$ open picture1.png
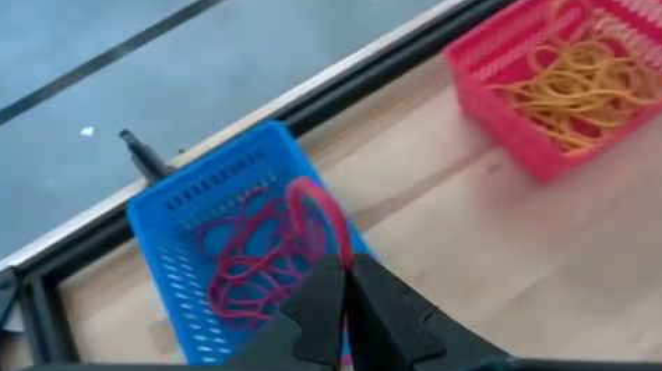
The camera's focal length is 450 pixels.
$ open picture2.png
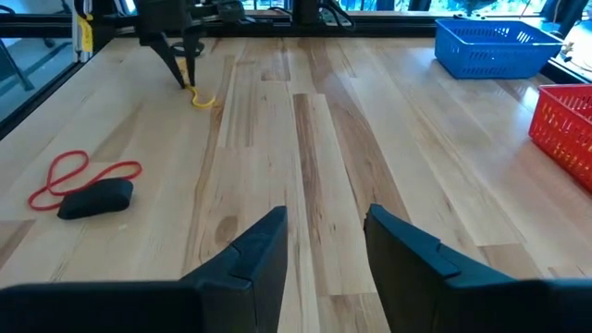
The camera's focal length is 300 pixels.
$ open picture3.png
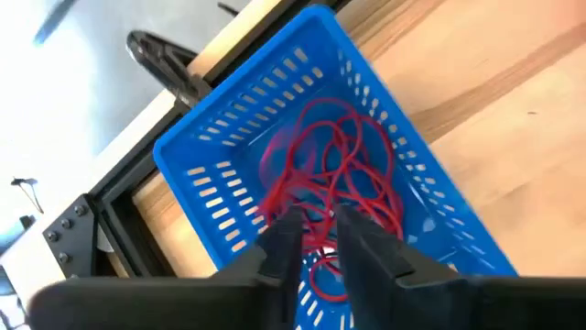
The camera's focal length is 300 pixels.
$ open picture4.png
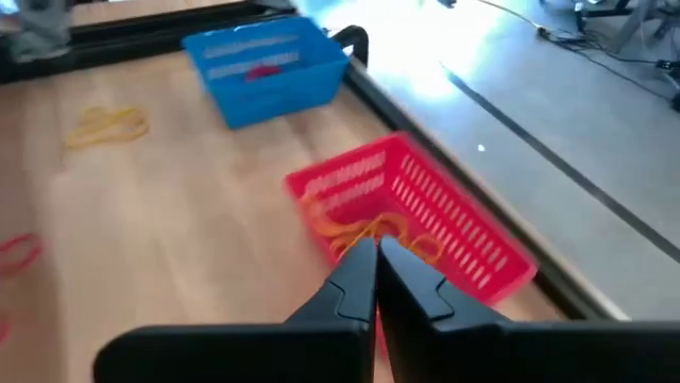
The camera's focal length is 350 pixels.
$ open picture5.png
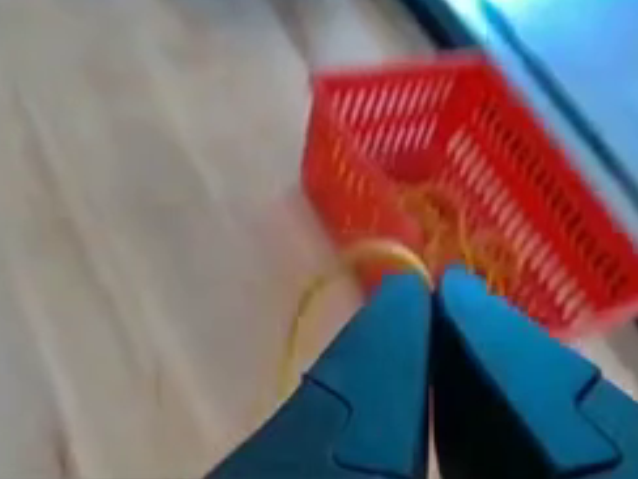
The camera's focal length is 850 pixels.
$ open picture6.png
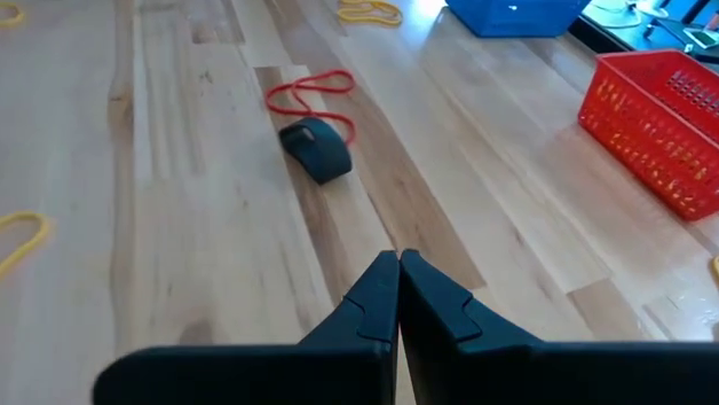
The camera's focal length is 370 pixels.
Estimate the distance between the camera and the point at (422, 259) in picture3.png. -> 0.065 m
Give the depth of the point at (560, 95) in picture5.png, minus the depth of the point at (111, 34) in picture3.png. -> 0.823 m
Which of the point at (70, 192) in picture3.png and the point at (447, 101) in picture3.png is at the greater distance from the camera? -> the point at (70, 192) in picture3.png
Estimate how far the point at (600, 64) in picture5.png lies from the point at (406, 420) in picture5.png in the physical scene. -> 2.453 m
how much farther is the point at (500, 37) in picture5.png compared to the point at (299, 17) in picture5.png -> 1.755 m
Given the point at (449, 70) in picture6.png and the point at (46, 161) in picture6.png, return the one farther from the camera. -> the point at (449, 70) in picture6.png
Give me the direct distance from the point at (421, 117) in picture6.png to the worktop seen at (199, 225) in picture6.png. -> 0.187 m
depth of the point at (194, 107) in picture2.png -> 0.377 m
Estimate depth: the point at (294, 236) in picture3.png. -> 0.078 m
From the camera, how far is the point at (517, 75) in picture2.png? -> 0.456 m
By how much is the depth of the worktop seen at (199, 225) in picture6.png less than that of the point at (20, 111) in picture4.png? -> 0.157 m
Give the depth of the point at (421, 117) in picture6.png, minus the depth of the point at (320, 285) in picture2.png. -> 0.092 m
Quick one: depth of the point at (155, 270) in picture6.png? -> 0.184 m
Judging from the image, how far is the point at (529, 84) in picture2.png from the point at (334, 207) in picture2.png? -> 0.403 m
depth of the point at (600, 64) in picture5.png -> 2.334 m
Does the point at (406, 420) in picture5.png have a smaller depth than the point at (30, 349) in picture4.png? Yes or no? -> yes
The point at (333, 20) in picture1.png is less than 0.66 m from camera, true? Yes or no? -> no
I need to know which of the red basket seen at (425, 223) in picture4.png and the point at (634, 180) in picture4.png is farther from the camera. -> the point at (634, 180) in picture4.png
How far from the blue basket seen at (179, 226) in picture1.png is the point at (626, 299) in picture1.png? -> 0.286 m
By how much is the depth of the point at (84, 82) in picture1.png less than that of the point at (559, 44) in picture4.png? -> 0.836 m
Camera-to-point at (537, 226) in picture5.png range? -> 0.411 m
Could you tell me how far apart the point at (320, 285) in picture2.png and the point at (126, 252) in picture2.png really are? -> 0.146 m
